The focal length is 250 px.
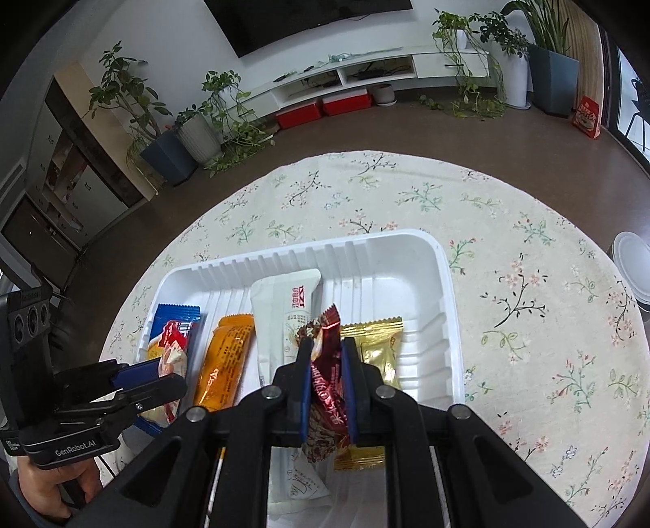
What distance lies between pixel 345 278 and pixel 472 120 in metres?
1.54

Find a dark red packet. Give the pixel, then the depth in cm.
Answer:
(325, 390), 10.0 cm

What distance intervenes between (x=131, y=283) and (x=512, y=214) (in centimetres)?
198.8

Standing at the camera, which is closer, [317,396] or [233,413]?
[233,413]

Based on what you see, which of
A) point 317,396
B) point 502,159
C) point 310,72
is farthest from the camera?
point 310,72

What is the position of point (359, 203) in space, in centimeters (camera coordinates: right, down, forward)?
(3.3, -7.8, 23.8)

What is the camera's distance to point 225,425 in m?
0.06

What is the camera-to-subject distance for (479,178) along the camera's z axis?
0.20 meters

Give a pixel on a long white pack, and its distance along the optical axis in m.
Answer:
(284, 317), 0.152 m

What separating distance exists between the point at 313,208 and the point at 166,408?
0.24 meters

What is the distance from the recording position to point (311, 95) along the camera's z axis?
1405 millimetres

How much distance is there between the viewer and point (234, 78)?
1.30 metres

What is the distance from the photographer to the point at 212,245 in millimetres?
293

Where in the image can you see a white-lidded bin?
(634, 268)

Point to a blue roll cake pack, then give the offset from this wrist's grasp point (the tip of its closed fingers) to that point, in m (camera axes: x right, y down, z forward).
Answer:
(175, 321), offset (-0.146, 0.001, 0.076)

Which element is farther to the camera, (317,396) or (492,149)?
(492,149)

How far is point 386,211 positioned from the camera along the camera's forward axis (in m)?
0.22

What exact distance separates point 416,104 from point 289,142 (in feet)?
3.07

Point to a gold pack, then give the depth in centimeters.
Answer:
(378,349), 13.6 centimeters

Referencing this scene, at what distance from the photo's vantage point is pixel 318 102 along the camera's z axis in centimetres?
151.0

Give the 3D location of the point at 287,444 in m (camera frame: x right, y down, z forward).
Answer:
(-0.012, 0.049, 0.063)

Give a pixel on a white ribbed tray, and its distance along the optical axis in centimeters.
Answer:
[406, 260], 17.1 centimeters

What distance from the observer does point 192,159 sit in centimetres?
188.6
